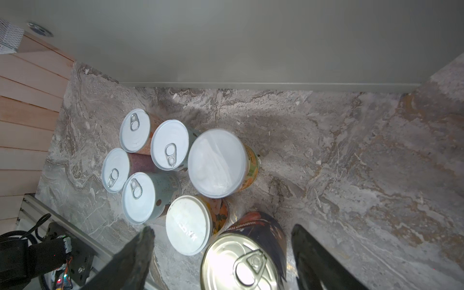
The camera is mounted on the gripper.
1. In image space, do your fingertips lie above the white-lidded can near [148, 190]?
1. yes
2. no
2
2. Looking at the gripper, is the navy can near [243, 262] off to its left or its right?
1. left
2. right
2
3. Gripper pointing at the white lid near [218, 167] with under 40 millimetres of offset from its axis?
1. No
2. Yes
2
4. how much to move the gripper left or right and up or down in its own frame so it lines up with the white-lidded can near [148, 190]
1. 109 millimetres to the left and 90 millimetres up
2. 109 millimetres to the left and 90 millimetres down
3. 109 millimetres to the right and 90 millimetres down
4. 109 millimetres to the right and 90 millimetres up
2
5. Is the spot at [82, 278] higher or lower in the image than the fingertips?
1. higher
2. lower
2
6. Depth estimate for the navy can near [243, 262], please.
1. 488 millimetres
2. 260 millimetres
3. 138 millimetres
3
